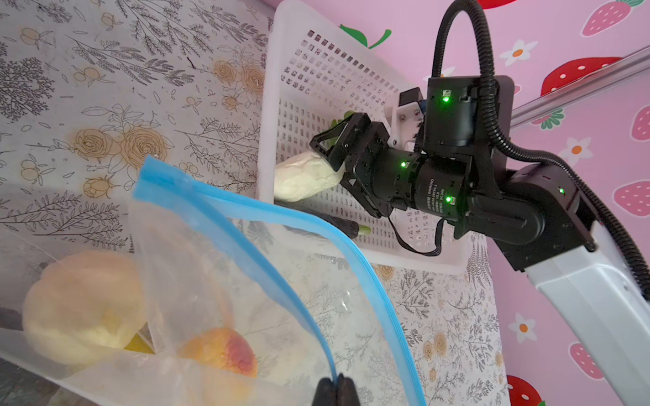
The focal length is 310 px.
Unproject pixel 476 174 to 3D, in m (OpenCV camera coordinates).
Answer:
(0.136, -0.022, 0.270)

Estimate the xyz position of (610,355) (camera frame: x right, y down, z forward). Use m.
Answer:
(0.226, 0.113, 0.227)

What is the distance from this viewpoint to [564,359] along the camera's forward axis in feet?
2.06

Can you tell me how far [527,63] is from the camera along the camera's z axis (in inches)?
24.88

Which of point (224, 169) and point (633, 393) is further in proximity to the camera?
point (224, 169)

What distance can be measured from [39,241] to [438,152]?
1.138ft

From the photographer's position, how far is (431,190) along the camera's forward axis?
29.4 centimetres

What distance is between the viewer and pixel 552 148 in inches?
28.25

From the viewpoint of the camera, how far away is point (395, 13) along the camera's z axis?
0.52m

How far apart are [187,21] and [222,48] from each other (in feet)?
0.15

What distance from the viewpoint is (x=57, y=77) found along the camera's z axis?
0.30 metres

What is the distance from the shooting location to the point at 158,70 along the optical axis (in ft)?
1.16

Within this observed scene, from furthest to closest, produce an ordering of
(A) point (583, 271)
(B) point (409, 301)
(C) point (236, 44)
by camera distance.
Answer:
(B) point (409, 301) > (C) point (236, 44) > (A) point (583, 271)

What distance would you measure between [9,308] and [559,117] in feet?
3.17

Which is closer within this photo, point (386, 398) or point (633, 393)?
point (633, 393)

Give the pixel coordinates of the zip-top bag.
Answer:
(220,273)

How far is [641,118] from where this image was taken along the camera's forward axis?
1.963 feet

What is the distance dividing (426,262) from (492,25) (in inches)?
16.74
